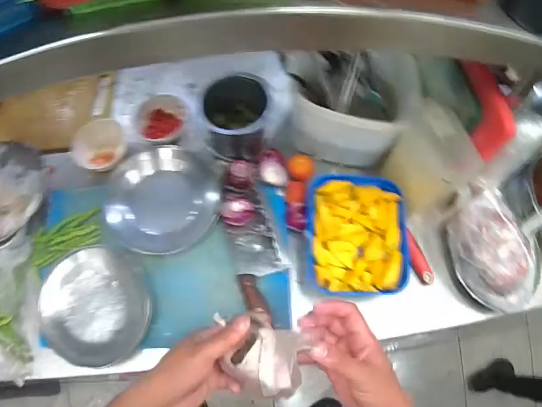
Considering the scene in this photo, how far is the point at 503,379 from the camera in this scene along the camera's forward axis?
1.335 m

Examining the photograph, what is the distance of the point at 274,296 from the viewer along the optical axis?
0.643 m

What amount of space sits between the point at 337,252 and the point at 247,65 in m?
0.429

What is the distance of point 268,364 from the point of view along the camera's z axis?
38.4cm

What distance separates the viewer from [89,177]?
28.86 inches

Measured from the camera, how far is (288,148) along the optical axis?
769 mm

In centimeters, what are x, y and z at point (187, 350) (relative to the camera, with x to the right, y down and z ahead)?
(-9.0, 15.5, 40.5)

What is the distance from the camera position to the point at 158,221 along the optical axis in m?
0.666

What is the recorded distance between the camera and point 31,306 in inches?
24.69

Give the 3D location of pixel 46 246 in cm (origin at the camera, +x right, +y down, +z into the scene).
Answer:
(-41.1, 6.3, 65.5)

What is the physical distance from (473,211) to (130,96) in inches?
27.74

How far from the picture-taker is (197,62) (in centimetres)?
83.5

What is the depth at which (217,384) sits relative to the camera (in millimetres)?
438

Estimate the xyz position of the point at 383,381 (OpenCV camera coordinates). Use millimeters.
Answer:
(120, 182, 381)
